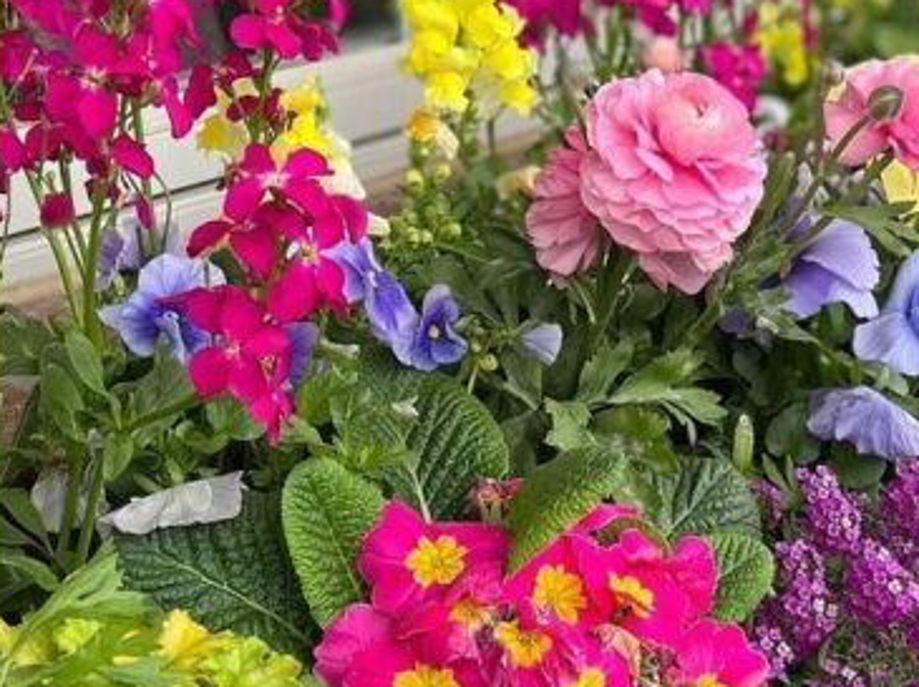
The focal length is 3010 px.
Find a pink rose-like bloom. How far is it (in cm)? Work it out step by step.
Position in the image: (650, 182)
Edge pixels: (532, 245), (751, 127)
Size in pixels = √((751 − 532)² + (245 − 127)²) = 249 px
Physical size ≈ 6.9 cm
Distance from the camera = focal length × physical size / size in pixels = 3010 × 6.9 / 249 = 83.4 cm
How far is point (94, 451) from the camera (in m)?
0.805
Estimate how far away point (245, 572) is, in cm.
81.5
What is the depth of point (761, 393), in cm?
92.4
